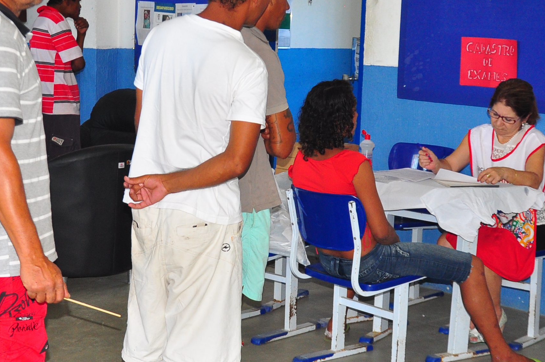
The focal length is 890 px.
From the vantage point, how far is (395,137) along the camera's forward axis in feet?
17.4

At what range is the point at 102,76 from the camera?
678cm

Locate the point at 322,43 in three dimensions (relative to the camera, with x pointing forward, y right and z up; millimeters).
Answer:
(8313, 456, 1271)

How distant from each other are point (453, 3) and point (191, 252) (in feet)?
9.41

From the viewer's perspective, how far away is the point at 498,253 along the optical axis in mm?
4051

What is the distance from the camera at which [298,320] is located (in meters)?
4.53

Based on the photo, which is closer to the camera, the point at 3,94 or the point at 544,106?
the point at 3,94

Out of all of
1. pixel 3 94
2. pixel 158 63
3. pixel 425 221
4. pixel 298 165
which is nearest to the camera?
pixel 3 94

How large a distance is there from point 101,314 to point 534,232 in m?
2.13

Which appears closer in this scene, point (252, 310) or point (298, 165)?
point (298, 165)

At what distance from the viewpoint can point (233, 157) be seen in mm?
2603

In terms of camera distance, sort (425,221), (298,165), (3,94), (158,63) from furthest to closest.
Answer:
(425,221)
(298,165)
(158,63)
(3,94)

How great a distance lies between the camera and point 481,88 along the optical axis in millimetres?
4919

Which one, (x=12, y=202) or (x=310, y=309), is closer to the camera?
(x=12, y=202)

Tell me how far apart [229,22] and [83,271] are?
6.41 ft

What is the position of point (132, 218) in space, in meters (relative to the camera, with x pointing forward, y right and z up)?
(3.51, -0.56, -0.15)

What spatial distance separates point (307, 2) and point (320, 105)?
4.73 meters

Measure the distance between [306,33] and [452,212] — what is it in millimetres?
4582

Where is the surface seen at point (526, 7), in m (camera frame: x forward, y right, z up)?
(4.71, 1.29, 0.88)

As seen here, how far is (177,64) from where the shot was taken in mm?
2664

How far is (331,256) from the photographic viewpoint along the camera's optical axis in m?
3.80

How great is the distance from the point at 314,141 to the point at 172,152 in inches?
40.3

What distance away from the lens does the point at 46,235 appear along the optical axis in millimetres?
2201
